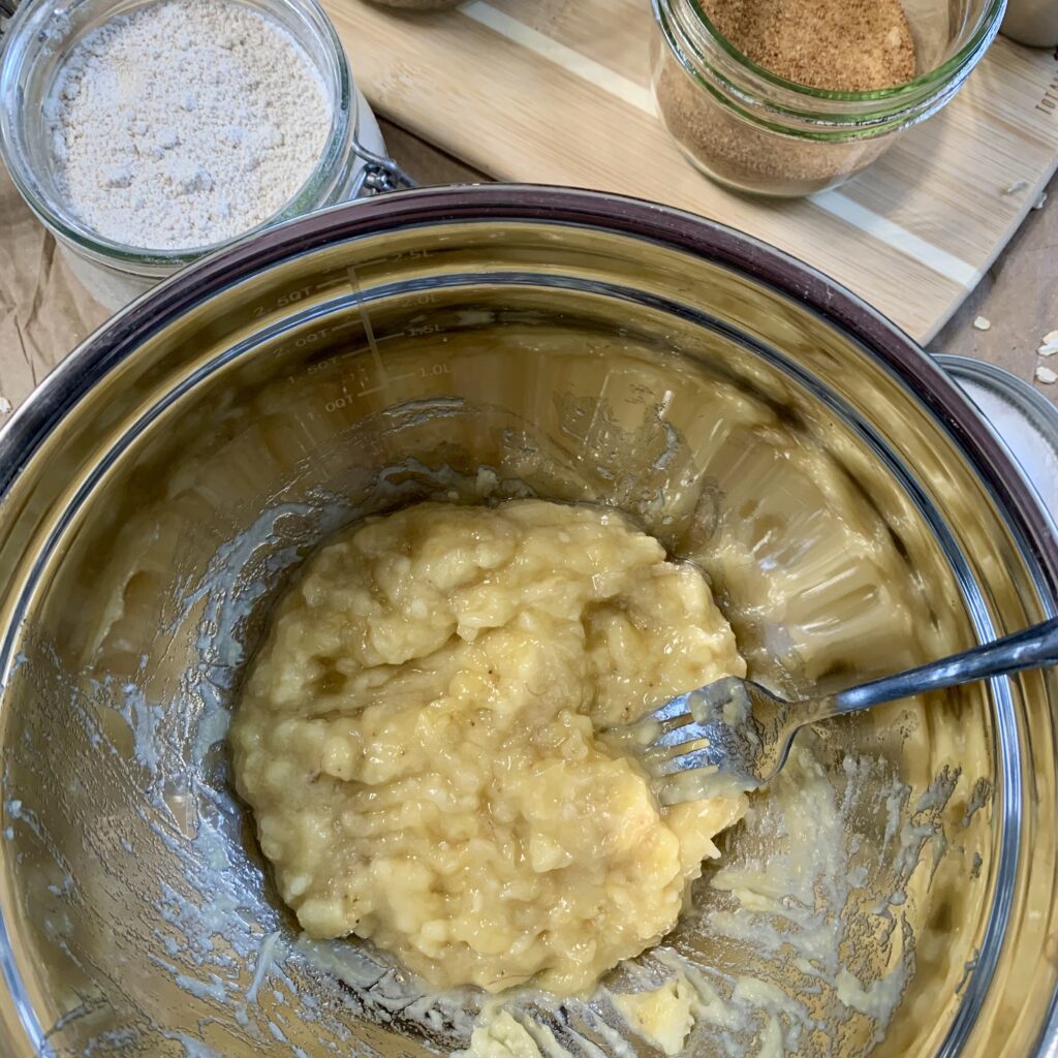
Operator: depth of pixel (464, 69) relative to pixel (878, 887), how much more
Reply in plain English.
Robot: 2.3 inches farther.
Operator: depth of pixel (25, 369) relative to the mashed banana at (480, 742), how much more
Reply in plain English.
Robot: 2.7 inches farther.
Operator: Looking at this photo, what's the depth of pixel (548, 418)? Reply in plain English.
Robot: I'd say 15.3 inches.
